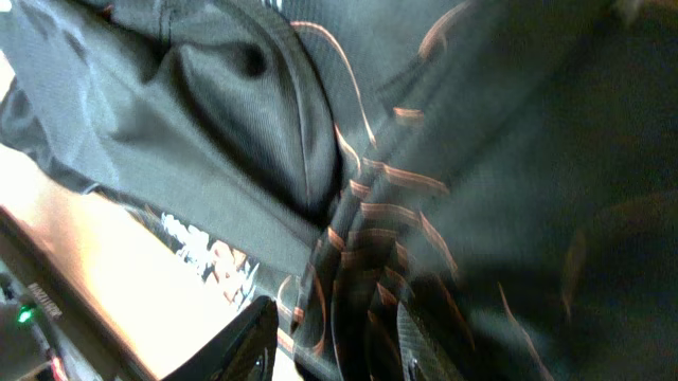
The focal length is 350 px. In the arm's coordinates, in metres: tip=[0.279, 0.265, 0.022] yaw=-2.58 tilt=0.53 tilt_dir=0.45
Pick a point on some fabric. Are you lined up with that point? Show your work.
Fabric: at (309, 96)
Where the gripper would land: (341, 308)
Gap right in the image ≈ -0.012 m
Gap up in the image ≈ 0.057 m
Image right, in the arm's axes = (cos(yaw), sin(yaw)) = (cos(-2.58), sin(-2.58)) = (-0.846, -0.533)
Image up, in the arm's axes = (-sin(yaw), cos(yaw)) = (0.533, -0.846)
Move = gap right · image right + gap up · image up = -0.012 · (-0.846, -0.533) + 0.057 · (0.533, -0.846) = (0.041, -0.042) m
Goal = tip + move = (0.279, 0.265) + (0.041, -0.042) = (0.320, 0.223) m
Distance to move = √(0.041² + (-0.042)²) = 0.059 m
Lined up (within 0.02 m)? 0.059 ≥ 0.02, so no
